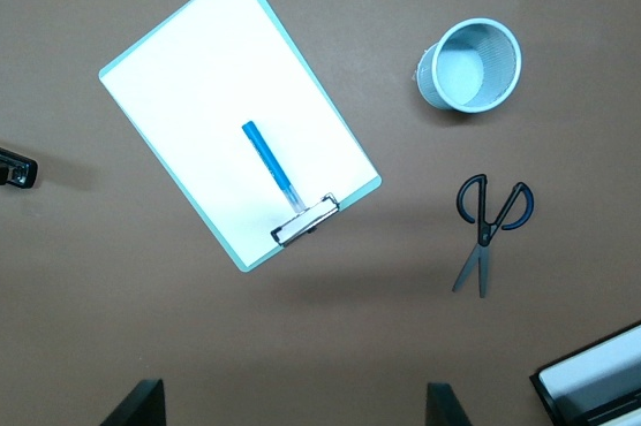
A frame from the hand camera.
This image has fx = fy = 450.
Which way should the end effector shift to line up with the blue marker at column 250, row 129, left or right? left
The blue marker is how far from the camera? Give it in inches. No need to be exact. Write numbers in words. twenty-one inches
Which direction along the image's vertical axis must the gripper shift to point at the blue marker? up
